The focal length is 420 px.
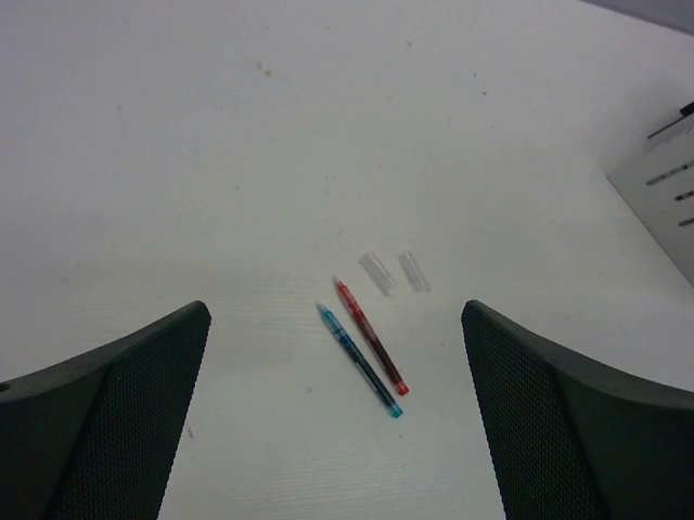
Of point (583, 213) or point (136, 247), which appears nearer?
point (136, 247)

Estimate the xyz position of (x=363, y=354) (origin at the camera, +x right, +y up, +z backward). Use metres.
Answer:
(0.009, -0.082, -0.378)

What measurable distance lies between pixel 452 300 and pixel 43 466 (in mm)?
380

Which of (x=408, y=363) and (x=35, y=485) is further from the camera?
(x=408, y=363)

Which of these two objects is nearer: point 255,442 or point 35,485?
point 35,485

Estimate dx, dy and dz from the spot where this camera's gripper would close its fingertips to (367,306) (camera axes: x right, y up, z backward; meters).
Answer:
(0.021, -0.015, -0.243)

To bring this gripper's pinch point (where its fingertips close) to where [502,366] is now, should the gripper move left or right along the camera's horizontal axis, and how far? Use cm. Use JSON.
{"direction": "right", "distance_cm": 4.9}

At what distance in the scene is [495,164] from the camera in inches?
19.12

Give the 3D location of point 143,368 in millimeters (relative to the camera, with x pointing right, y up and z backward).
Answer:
(-53, -26, -105)

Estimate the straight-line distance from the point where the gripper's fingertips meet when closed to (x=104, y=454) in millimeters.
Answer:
76

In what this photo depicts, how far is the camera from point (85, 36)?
14.98 inches

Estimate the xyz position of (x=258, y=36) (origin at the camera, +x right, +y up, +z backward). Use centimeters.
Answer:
(-9.9, 23.7, -43.7)

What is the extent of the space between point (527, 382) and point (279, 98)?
396 mm

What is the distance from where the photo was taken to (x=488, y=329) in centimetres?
12.6

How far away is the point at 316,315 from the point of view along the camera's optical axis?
0.38m

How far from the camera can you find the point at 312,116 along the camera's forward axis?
16.94 inches

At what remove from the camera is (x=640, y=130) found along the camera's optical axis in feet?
1.92

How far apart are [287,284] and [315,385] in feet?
0.29

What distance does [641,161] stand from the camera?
0.49 m

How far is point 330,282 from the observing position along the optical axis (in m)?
0.39

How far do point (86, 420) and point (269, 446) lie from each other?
0.28 meters

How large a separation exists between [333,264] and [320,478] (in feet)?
0.59

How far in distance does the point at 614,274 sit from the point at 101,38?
1.951 feet

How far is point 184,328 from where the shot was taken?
0.13 meters

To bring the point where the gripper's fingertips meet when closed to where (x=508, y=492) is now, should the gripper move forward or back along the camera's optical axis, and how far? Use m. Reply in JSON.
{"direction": "back", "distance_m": 0.036}

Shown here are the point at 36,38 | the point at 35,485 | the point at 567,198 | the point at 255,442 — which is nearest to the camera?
the point at 35,485

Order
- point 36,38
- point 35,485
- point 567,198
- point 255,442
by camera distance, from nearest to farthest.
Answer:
point 35,485, point 255,442, point 36,38, point 567,198
